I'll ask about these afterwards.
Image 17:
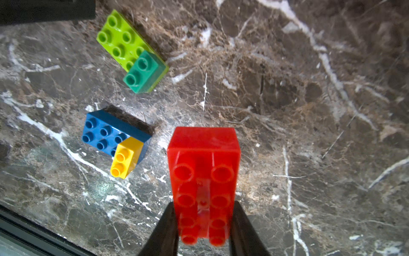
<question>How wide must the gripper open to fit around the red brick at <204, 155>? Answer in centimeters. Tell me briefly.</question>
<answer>Roughly 3.1 centimetres.</answer>
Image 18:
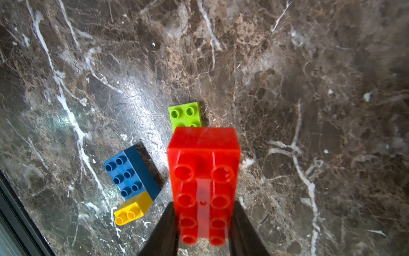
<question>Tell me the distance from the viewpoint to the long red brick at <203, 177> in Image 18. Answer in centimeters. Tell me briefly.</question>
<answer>Looks like 6.8 centimetres.</answer>
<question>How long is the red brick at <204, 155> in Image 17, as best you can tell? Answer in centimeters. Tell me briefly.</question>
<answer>I'd guess 6.4 centimetres.</answer>
